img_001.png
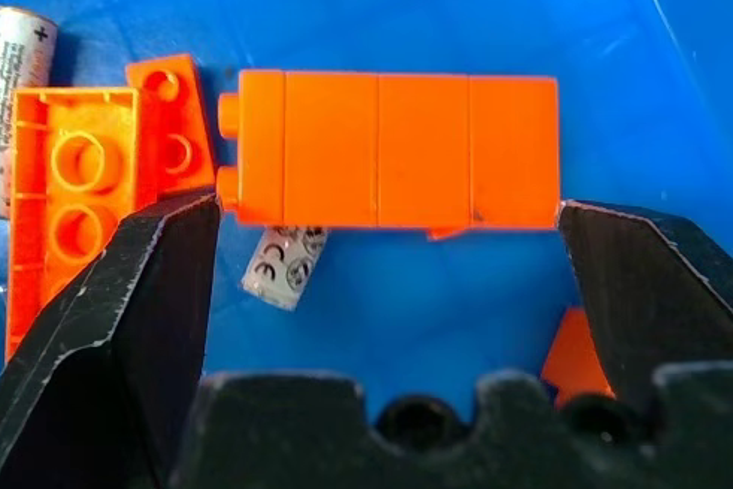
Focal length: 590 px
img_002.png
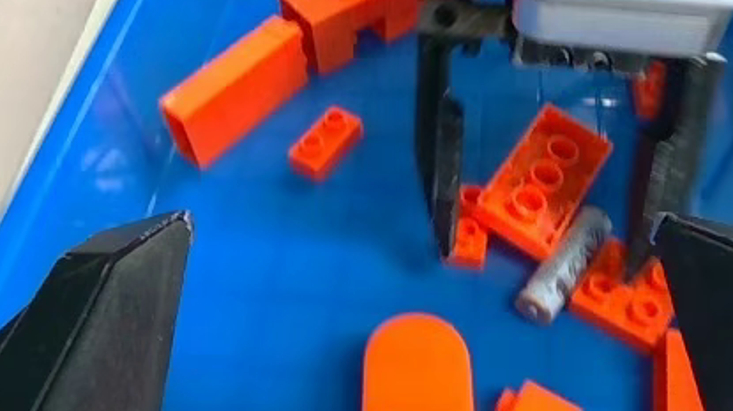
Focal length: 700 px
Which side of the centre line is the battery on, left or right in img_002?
right
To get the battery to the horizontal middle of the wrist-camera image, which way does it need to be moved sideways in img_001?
right
